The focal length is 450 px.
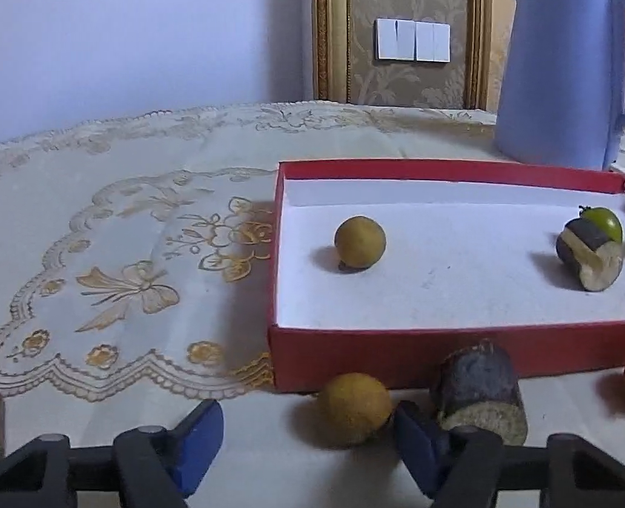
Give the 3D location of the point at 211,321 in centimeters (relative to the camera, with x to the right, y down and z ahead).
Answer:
(-5.0, 3.3, 21.7)

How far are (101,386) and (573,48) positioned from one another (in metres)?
0.486

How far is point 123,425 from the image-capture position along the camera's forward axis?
159 mm

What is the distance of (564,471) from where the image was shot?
0.071 m

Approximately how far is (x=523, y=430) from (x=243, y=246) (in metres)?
0.200

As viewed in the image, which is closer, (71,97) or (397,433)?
(397,433)

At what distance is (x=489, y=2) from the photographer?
84.9cm

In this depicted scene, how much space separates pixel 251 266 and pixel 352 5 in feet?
2.528

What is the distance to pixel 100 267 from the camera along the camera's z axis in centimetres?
26.3

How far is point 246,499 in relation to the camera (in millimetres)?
133

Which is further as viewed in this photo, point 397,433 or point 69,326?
point 69,326

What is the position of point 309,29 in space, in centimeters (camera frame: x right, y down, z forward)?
(-0.5, -46.0, 84.1)

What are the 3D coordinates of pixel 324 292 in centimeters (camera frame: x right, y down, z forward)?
(0.6, 2.0, 23.7)

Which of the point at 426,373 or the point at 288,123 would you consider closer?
the point at 426,373

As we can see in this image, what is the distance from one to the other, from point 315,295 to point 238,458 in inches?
4.10

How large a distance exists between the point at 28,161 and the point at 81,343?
428 mm

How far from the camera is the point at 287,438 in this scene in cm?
15.7

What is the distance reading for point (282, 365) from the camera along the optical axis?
0.168 m

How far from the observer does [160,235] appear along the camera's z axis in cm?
29.7

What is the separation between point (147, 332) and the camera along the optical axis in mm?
209

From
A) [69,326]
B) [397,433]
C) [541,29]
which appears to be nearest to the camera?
[397,433]

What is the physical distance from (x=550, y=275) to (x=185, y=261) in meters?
0.223

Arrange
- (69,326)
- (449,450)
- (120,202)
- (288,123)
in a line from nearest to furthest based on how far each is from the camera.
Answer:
(449,450)
(69,326)
(120,202)
(288,123)
